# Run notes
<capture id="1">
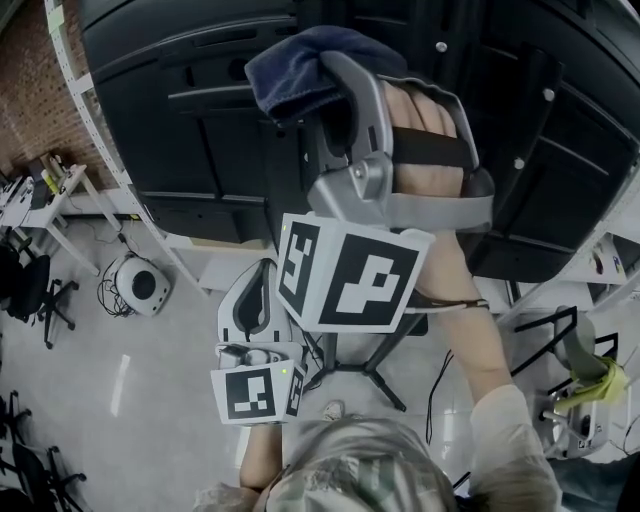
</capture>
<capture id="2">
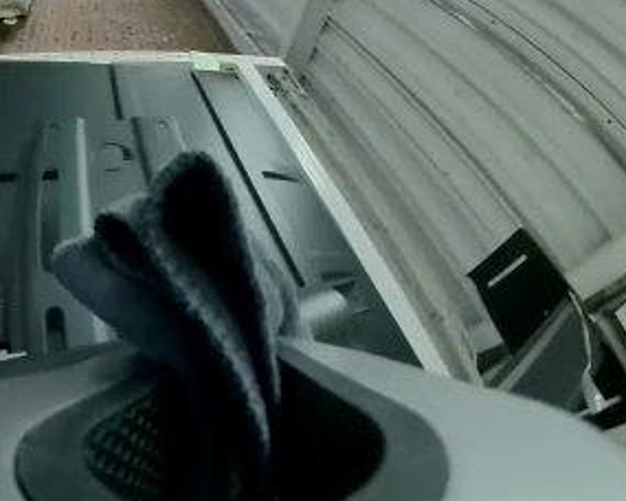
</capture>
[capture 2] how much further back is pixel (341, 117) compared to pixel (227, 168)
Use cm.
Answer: 172.4 centimetres
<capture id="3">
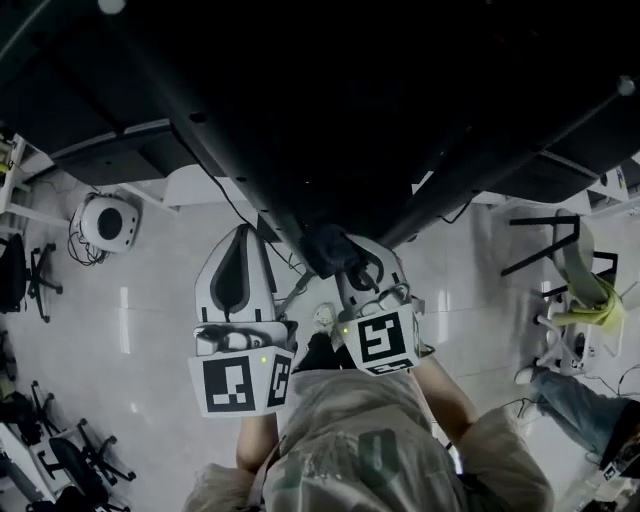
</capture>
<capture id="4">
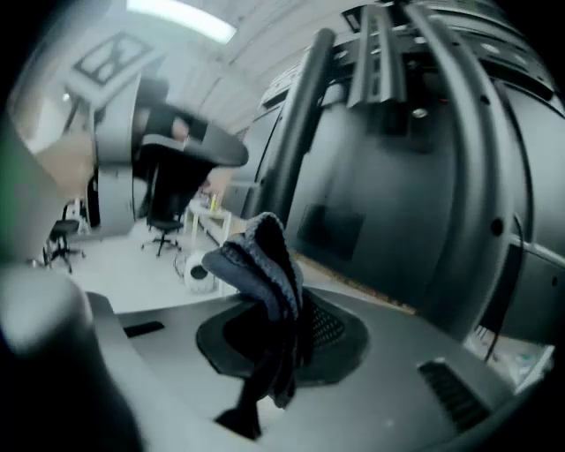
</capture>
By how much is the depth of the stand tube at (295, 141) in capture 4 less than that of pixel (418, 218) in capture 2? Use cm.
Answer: 166.2 centimetres
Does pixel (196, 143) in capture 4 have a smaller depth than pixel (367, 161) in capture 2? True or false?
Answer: True
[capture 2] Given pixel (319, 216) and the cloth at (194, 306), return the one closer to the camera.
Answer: The cloth at (194, 306)
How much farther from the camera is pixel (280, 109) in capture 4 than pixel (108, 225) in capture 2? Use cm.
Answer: 33.1 centimetres
